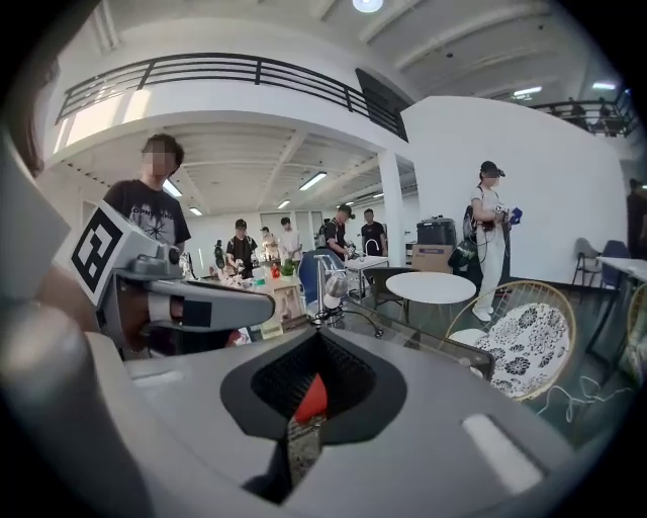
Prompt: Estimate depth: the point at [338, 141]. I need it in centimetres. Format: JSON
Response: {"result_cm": 238.0}

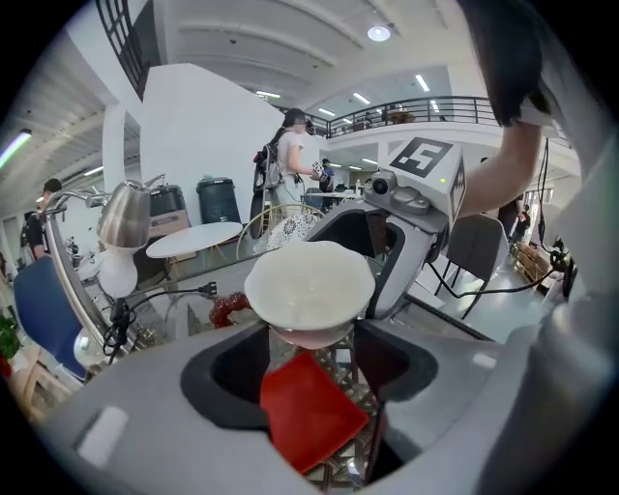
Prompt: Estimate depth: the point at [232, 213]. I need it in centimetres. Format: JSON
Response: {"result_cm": 217.4}

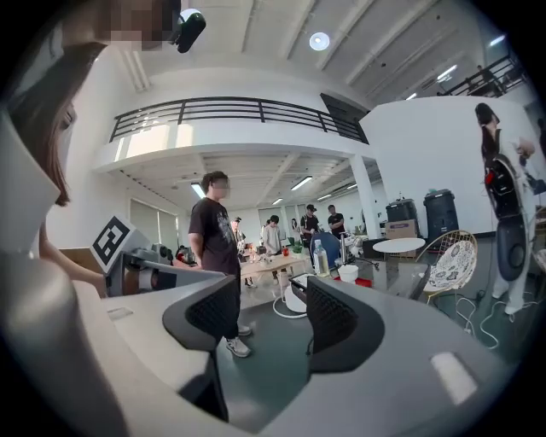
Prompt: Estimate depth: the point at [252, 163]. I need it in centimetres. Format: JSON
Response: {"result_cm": 297.7}

